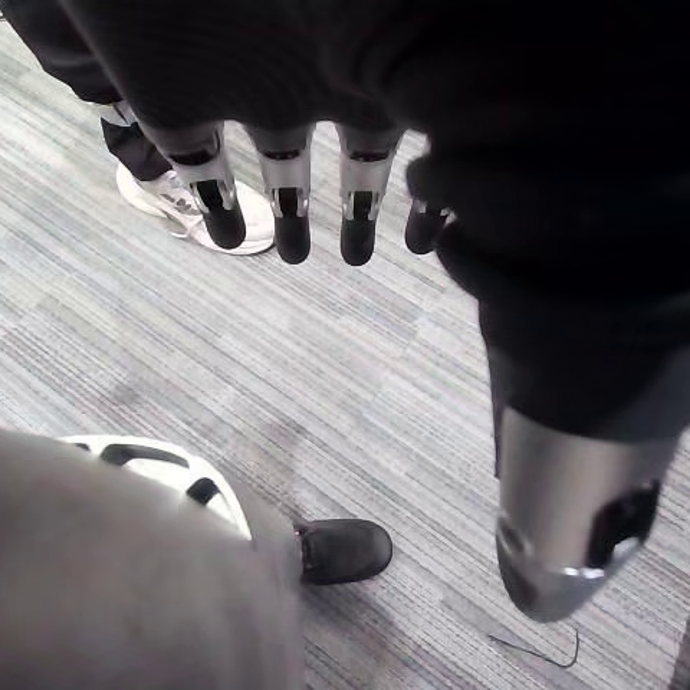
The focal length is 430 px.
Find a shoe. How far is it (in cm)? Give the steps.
Position in the image: (345, 552)
Edges: (303, 554), (391, 547)
Size in pixels = sqrt((391 - 303)^2 + (554 - 547)^2) = 88 px
Actual size ≈ 10.8 cm
Depth = focal length * actual size / size in pixels = 430 * 10.8 / 88 = 52.8 cm
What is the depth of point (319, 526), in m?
0.525
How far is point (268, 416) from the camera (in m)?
0.600
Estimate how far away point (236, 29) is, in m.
0.068
